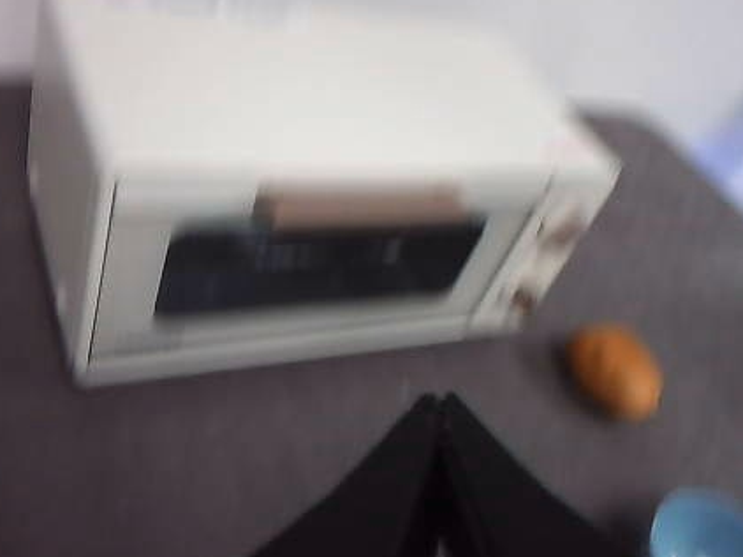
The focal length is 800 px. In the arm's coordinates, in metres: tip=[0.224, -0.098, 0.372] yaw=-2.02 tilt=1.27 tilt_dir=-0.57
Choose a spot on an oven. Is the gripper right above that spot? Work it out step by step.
Oven: at (300, 198)
Where the gripper would land: below the picture
Offset right in the picture ≈ -0.019 m
Offset up in the picture ≈ 0.297 m
Picture right, in the arm's axes = (cos(yaw), sin(yaw)) = (cos(-2.02), sin(-2.02)) = (-0.434, -0.901)
Picture up, in the arm's axes = (-sin(yaw), cos(yaw)) = (0.901, -0.434)
Move = offset right * picture right + offset up * picture up = -0.019 * (-0.434, -0.901) + 0.297 * (0.901, -0.434) = (0.276, -0.112) m
Goal = tip + move = (0.224, -0.098) + (0.276, -0.112) = (0.500, -0.210) m
Distance to move = sqrt(0.276^2 + (-0.112)^2) = 0.298 m
Lined up (within 0.02 m)? 0.298 >= 0.02, so no
